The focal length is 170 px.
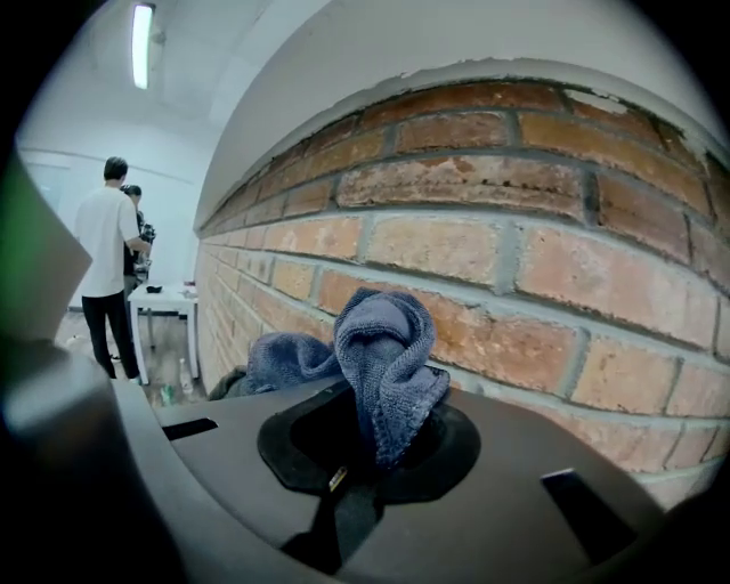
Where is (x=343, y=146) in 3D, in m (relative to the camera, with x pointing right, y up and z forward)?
(-0.039, 0.193, 0.191)

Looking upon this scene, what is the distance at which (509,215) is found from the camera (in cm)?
9.6

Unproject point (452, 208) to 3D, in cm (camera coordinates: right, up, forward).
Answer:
(6.0, 6.2, 11.8)

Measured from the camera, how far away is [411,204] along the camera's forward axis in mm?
136

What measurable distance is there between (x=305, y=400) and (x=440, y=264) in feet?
0.392

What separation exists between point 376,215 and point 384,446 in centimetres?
17.4

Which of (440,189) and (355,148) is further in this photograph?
(355,148)

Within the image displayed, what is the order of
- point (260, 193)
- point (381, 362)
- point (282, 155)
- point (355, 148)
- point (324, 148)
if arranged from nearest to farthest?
point (381, 362) < point (355, 148) < point (324, 148) < point (282, 155) < point (260, 193)

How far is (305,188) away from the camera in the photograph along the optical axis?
0.229 metres

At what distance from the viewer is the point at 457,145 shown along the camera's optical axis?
0.373 feet

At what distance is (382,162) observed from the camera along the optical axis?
155 millimetres

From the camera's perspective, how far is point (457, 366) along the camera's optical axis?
4.31 inches

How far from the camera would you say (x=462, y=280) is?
113 mm

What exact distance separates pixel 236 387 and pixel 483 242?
0.263 m

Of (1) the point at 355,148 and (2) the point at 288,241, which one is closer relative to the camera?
(1) the point at 355,148

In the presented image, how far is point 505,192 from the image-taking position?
0.096 meters

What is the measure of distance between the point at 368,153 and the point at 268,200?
260 mm
